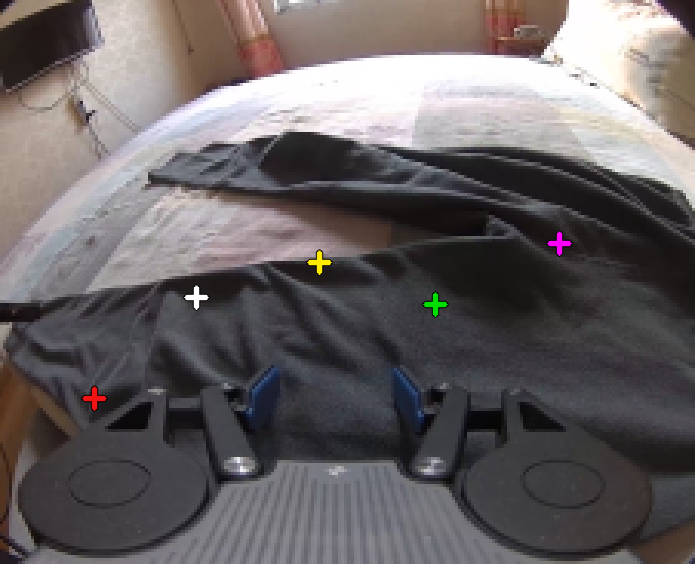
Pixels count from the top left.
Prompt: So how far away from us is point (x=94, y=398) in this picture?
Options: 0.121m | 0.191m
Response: 0.191m

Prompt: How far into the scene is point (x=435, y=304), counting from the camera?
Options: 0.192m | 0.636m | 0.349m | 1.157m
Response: 0.192m

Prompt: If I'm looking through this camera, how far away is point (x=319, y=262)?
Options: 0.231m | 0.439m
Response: 0.231m

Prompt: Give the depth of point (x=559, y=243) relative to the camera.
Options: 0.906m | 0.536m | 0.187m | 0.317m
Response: 0.187m

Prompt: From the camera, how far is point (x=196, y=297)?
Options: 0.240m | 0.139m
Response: 0.240m

